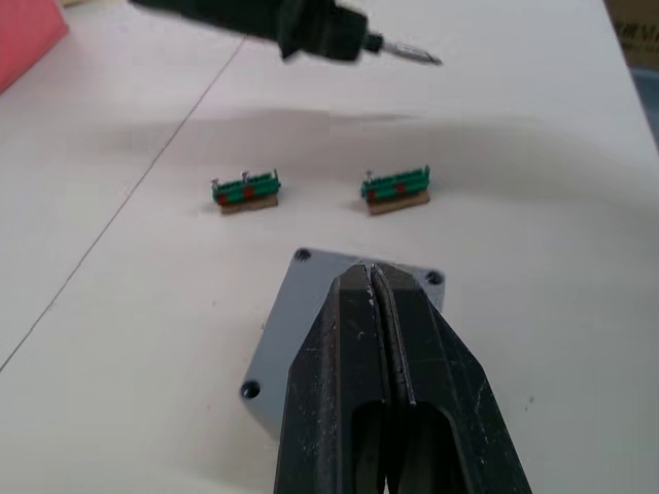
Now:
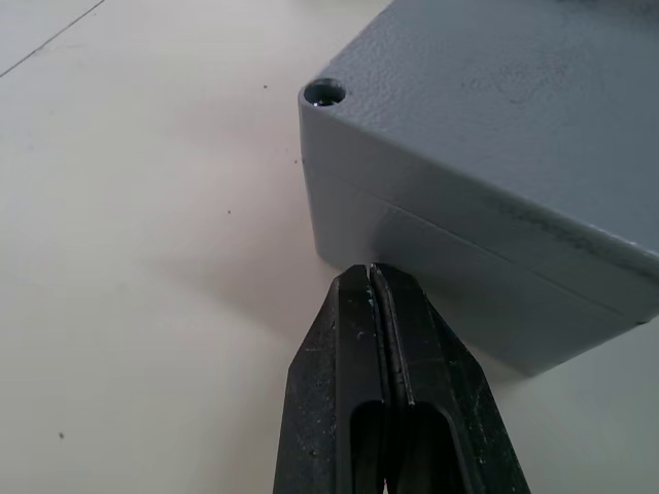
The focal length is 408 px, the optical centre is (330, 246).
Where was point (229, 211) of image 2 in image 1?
[211, 409]
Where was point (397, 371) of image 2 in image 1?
on the gripper
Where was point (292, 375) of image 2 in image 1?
on the gripper
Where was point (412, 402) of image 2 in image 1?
on the gripper
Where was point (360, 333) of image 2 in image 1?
on the gripper
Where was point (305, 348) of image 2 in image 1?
on the gripper
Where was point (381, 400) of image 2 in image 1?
on the gripper
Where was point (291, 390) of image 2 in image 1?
on the gripper
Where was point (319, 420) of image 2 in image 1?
on the gripper
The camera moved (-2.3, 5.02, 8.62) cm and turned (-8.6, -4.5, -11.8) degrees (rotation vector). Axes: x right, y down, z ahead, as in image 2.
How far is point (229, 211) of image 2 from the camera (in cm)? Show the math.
Same point in image 1: (211, 409)
Lens distortion: small
Without the rotation = (211, 409) rotated by (8.6, 4.5, 11.8) degrees = (226, 317)
Shift in y = 317 − 211 = 106 px
Pixels from centre = 317 − 246 = 71 px
Depth = (focal length × move down − pixels from centre × move ahead) / shift = (408 × 5.02 − 71 × 8.62) / 106 = (2048.16 − 612.02) / 106 = 1436.14 / 106 = 13.5 cm
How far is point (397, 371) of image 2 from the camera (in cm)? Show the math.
Same point in image 1: it moves with the camera, so can't triangulate
Depth by eye ≈ 6.1 cm
